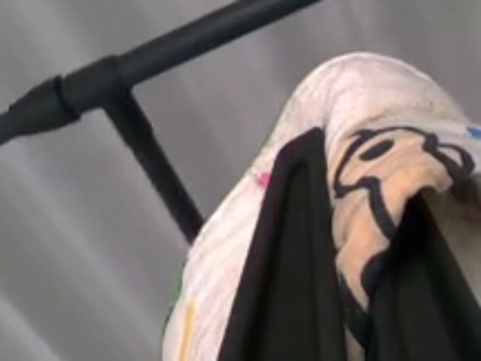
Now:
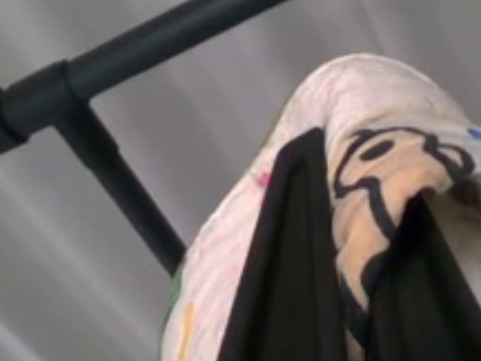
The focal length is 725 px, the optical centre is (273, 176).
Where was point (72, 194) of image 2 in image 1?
[90, 197]
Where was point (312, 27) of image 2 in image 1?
[316, 51]
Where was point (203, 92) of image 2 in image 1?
[215, 106]
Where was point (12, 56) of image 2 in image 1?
[43, 67]
